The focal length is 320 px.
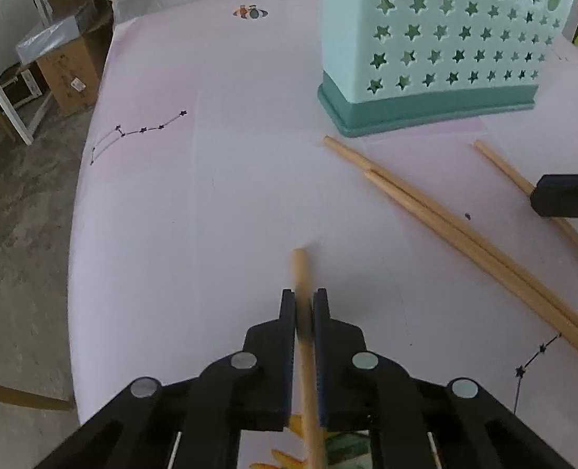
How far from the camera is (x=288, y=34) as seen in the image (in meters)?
0.259

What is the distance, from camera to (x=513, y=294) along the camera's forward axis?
0.123m

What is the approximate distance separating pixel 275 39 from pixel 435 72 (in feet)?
0.536

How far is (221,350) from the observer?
0.400 ft

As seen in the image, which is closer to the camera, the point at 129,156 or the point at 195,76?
the point at 129,156

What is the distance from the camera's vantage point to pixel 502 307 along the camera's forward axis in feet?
0.396

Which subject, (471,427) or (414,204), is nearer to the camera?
(471,427)

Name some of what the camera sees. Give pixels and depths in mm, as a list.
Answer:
- mint-green utensil holder (438,29): 130 mm
- wooden chopstick (303,275): 133 mm
- pink table (209,201): 161 mm

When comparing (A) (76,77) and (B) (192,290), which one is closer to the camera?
(B) (192,290)

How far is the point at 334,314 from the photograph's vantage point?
128mm

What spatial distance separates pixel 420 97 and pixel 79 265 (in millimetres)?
217

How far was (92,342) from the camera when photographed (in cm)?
12.5

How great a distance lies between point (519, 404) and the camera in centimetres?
9.7

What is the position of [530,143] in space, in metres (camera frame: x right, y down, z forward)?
(0.171, -0.063, 0.175)

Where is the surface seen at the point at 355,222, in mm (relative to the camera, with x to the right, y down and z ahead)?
(31, -6, 149)

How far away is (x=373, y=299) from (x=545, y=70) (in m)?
0.343

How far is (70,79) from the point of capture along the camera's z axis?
91.8cm

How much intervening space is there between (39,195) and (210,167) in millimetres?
1023
